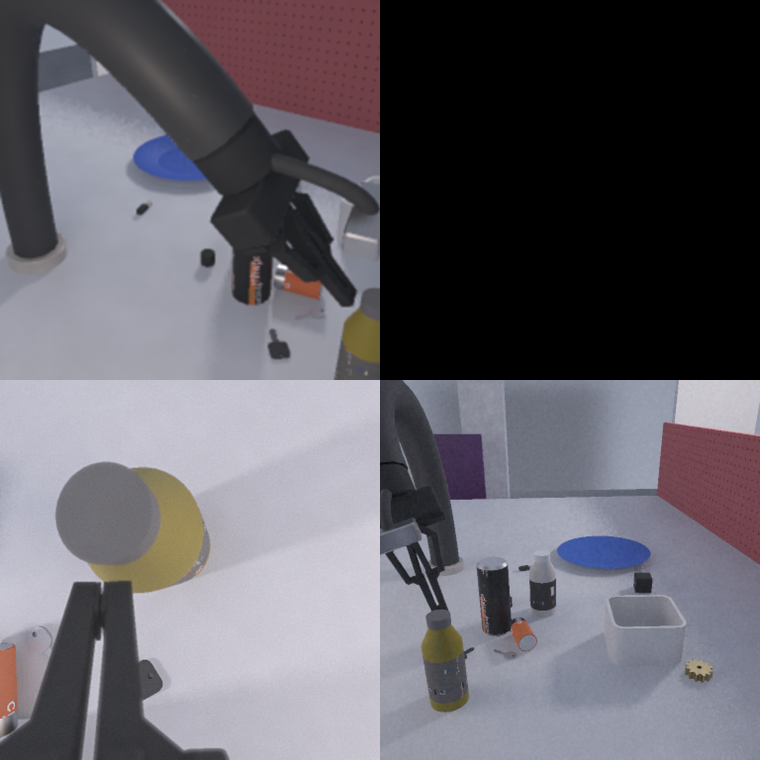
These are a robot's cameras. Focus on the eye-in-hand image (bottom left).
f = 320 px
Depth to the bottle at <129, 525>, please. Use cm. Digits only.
9.1

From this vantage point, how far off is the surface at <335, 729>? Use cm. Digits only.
21.5

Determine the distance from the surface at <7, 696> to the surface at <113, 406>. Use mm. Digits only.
223

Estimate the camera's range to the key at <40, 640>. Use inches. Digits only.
9.1

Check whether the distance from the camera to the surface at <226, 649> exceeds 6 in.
yes

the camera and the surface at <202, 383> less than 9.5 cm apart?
no

